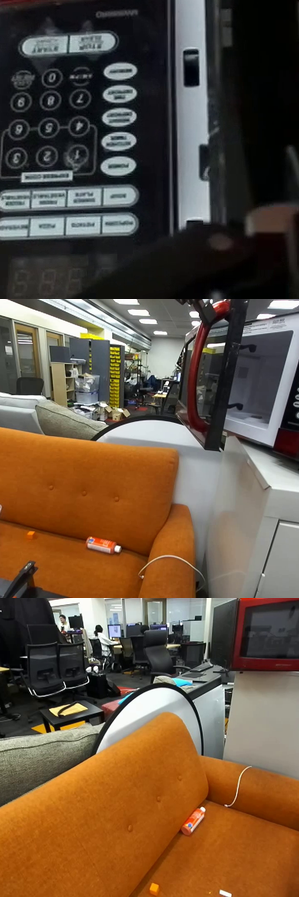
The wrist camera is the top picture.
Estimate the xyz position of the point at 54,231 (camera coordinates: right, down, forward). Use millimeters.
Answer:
(-42, 37, 329)

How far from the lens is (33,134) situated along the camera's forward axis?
35.1cm

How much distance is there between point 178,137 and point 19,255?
0.090 meters

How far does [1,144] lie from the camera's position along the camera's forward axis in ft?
1.153

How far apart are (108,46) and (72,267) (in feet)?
0.368

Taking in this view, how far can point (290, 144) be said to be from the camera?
0.179m

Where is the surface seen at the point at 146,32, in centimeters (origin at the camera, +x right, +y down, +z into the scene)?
(-0.2, -6.0, 36.4)

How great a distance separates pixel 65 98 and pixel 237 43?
7.00 inches

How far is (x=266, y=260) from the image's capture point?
125 millimetres

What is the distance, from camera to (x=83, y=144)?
1.130ft

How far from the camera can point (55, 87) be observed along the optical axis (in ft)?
1.178

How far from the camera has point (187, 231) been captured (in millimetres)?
125

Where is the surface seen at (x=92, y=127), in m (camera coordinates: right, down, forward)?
(-0.027, -0.011, 0.346)

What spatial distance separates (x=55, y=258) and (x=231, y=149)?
0.164 m

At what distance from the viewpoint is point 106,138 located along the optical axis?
0.343 metres

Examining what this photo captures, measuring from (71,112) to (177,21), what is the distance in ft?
0.251

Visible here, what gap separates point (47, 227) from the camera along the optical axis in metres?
0.331

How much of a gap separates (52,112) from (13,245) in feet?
0.219
